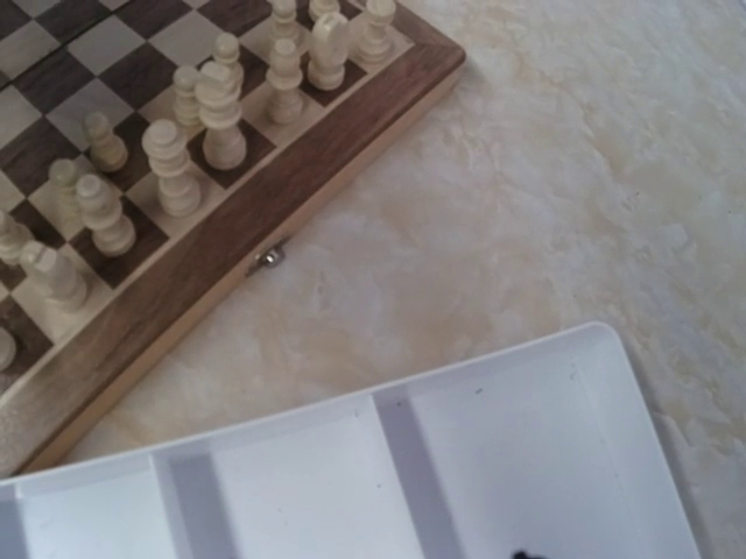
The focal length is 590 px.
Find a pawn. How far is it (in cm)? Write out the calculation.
Position in the image: (101, 214)
Edges: (84, 224), (122, 205)
Apparent size = √((122 - 84)² + (224 - 205)²) = 42 px
Real size ≈ 1.5 cm
Depth = focal length · real size / apparent size = 590 · 1.5 / 42 = 21.1 cm
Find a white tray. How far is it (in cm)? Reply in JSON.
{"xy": [491, 457], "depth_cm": 23.9}
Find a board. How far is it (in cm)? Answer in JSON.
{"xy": [78, 360], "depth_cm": 20.8}
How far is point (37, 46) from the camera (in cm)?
25.7
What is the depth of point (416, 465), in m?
0.234
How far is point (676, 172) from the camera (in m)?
0.315
